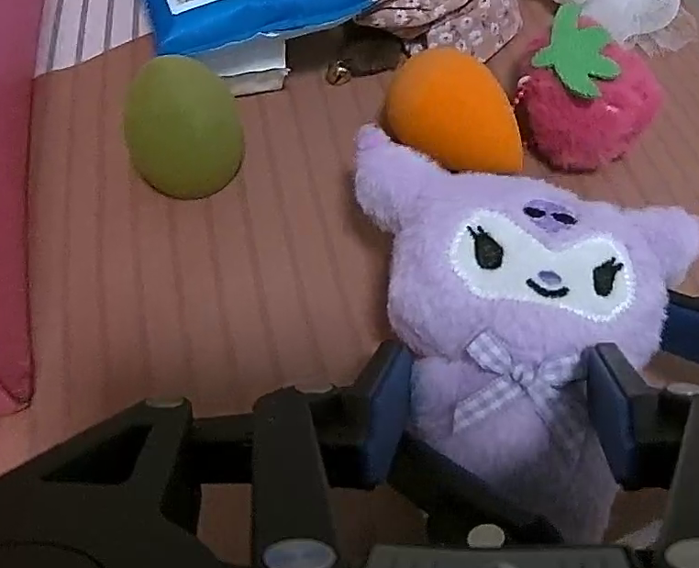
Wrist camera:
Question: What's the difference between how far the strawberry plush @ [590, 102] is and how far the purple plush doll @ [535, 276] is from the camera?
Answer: Roughly 67 millimeters

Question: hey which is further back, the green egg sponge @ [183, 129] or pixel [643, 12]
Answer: Pixel [643, 12]

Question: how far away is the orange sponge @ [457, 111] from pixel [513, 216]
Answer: Roughly 66 millimeters

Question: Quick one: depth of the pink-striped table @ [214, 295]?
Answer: Roughly 211 millimeters

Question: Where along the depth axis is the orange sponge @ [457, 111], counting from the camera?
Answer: Roughly 224 millimeters

